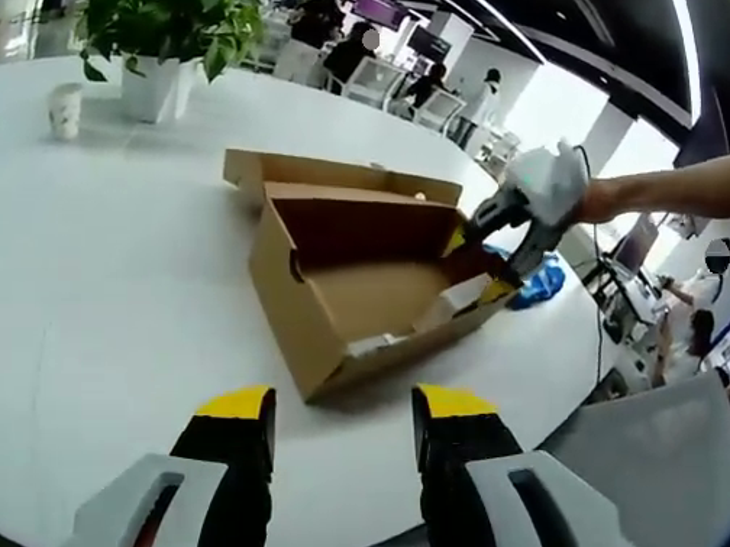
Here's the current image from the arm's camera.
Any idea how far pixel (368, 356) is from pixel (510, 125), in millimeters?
Looks like 5890 mm.

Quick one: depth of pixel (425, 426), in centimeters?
Depth: 8.7 cm.

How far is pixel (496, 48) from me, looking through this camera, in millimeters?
Around 4654 mm.

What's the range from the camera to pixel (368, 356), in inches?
The depth is 8.0 in.

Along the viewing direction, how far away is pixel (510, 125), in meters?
I'd estimate 4.676 m.

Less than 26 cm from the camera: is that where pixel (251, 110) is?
nope

